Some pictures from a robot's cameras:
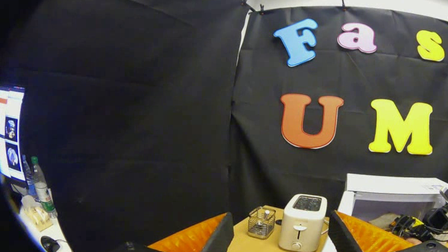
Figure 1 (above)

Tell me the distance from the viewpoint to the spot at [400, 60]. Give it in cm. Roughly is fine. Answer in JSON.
{"value_cm": 59}
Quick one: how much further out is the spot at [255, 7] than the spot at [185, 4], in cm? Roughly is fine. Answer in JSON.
{"value_cm": 37}
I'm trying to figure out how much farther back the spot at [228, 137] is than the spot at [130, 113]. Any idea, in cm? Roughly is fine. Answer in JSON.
{"value_cm": 29}
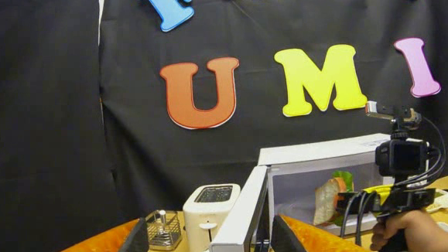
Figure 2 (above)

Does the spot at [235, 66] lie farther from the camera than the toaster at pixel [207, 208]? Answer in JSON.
{"value": true}
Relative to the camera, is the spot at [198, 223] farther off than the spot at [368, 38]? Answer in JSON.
{"value": false}
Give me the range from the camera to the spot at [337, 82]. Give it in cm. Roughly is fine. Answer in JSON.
{"value_cm": 83}
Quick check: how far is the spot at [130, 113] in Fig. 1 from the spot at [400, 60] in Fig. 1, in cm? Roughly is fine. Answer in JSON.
{"value_cm": 124}
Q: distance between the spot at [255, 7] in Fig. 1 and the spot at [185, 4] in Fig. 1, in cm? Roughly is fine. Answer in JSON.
{"value_cm": 61}
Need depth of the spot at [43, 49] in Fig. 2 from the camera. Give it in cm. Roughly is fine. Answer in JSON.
{"value_cm": 65}
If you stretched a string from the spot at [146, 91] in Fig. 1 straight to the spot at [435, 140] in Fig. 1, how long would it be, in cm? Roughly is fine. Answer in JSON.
{"value_cm": 127}
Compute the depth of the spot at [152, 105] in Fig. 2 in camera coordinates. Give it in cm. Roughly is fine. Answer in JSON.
{"value_cm": 91}
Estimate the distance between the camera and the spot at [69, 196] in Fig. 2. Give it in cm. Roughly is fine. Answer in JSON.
{"value_cm": 70}
